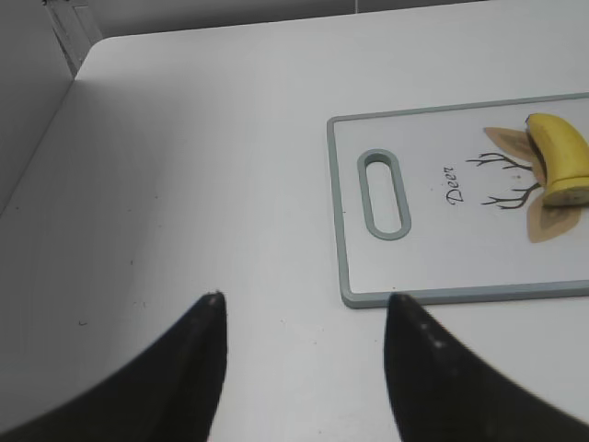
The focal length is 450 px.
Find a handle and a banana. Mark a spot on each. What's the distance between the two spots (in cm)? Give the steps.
Handle: at (377, 156), depth ≈ 45.1 cm
Banana: at (563, 146), depth ≈ 40.0 cm
Difference in the image plane ≈ 15.4 cm
Depth difference = 45.1 − 40.0 = 5.1 cm
Straight-line distance = √(difference in the image plane² + depth difference²) = √(15.4² + 5.1²) = 16.2 cm
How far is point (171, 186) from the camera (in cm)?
45.5
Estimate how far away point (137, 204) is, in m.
0.444
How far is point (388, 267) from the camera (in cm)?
37.1
